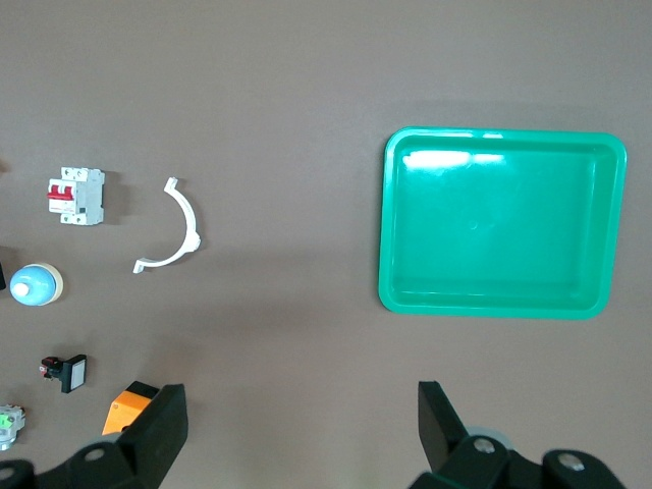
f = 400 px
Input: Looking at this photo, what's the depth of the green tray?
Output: about 57.0 centimetres
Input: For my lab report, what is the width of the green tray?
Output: about 33.4 centimetres
